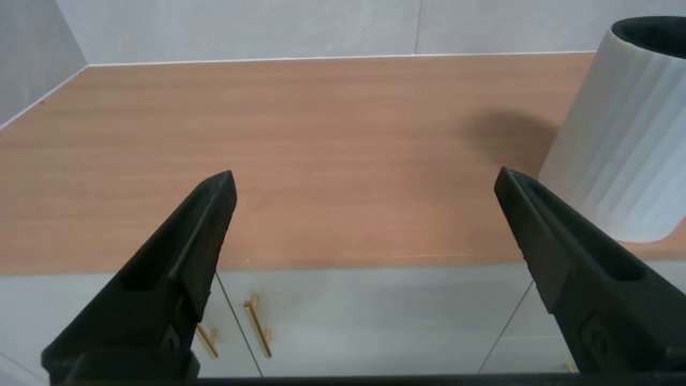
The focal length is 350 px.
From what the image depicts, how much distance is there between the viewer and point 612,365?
7.3 centimetres

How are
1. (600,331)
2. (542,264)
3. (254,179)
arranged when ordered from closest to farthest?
(600,331)
(542,264)
(254,179)

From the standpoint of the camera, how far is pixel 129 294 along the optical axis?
75 millimetres

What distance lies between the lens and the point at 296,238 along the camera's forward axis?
39.8 cm

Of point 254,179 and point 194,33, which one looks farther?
point 194,33

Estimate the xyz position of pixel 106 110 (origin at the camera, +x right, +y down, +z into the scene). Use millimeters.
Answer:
(-438, -156, 641)

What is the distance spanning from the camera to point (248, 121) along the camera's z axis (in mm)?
597

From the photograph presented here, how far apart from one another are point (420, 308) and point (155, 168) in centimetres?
42.1

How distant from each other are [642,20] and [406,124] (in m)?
0.313

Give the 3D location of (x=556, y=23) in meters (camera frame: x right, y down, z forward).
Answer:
(0.486, -0.388, 0.776)

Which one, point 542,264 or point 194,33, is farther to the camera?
point 194,33

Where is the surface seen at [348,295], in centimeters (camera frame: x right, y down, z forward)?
(0.8, 12.1, 42.0)

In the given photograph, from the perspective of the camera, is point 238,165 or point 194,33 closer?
point 238,165

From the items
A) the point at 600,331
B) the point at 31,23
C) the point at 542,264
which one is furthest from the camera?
the point at 31,23

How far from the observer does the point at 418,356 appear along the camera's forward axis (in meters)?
0.596

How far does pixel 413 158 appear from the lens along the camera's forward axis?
0.513 m

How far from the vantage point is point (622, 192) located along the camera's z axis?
0.351 meters

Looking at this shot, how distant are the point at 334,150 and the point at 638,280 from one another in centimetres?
46.7

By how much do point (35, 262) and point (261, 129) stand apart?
0.340m

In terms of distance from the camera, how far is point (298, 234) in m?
0.404

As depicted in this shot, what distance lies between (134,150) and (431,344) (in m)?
0.562

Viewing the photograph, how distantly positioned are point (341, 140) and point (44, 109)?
1.895ft

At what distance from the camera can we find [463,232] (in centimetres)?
40.2
